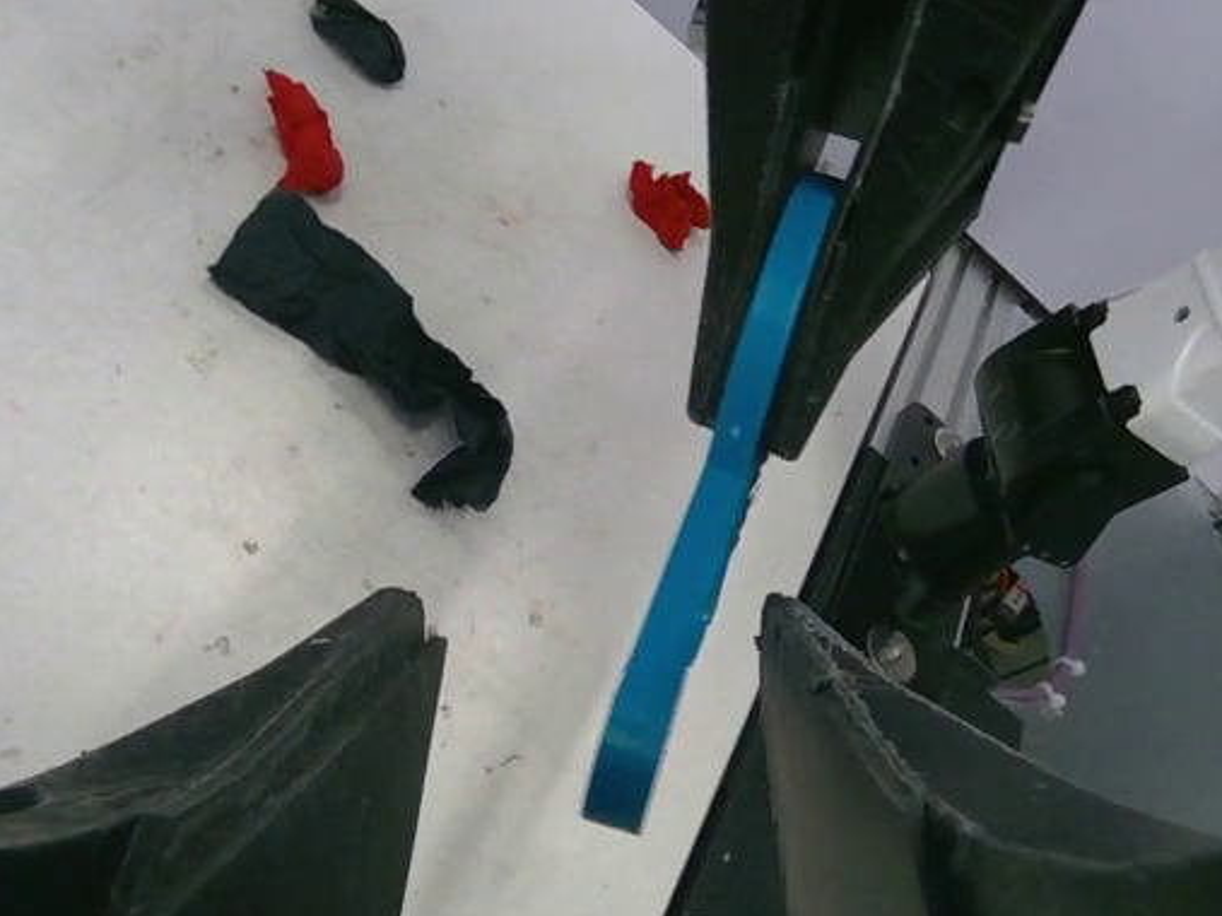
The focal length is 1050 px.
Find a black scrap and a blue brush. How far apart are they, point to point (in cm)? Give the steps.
Black scrap: at (295, 268), depth ≈ 40.1 cm
Blue brush: at (692, 577), depth ≈ 16.8 cm
Gap in the image plane ≈ 17.1 cm
Depth gap = 40.1 − 16.8 = 23.3 cm
Total distance = √(gap in the image plane² + depth gap²) = √(17.1² + 23.3²) = 28.9 cm
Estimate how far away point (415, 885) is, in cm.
33.0
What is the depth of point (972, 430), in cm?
64.4
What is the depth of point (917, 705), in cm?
9.8
